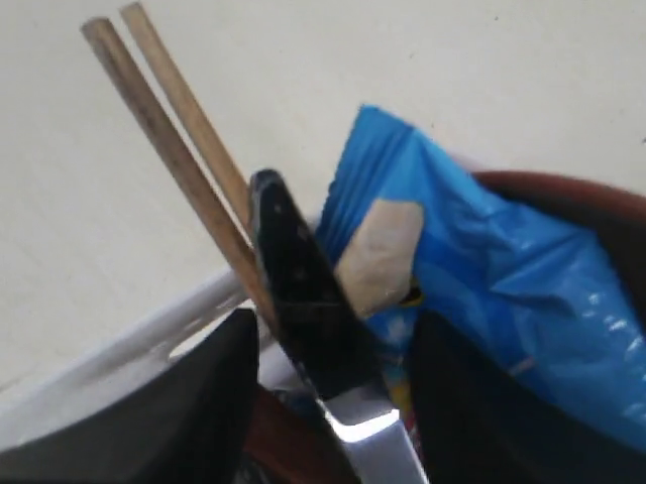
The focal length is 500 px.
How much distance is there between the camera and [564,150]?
0.220 m

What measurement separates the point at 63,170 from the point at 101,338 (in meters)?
0.074

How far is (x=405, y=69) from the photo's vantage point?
9.09 inches

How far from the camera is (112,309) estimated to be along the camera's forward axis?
0.643 ft

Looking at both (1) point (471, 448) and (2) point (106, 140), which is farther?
(2) point (106, 140)

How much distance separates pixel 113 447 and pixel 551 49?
245 mm

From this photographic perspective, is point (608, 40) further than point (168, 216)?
Yes

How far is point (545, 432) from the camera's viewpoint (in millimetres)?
69

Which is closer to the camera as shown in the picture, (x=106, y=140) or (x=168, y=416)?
(x=168, y=416)

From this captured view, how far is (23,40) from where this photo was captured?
0.231 m

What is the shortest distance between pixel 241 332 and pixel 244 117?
0.140 metres

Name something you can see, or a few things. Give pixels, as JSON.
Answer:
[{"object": "knife", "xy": [304, 292]}]

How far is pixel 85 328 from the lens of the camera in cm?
19.3

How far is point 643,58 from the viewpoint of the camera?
9.23 inches

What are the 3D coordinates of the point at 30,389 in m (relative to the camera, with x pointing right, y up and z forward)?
(-0.107, -0.061, 0.185)

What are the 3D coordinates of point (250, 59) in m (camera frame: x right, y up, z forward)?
(-0.033, 0.075, 0.231)

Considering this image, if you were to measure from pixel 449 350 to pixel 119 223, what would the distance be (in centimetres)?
15.6

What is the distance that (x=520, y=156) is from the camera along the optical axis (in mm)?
219
